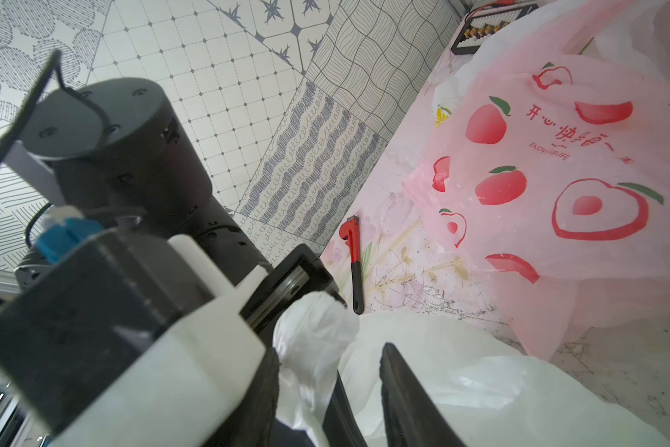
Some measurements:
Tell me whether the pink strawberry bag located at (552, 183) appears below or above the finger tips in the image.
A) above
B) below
A
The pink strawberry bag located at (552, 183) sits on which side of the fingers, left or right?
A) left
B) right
B
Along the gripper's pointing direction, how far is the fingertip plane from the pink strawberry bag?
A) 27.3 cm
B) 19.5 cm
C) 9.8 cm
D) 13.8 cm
B
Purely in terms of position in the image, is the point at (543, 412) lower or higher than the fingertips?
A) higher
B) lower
B
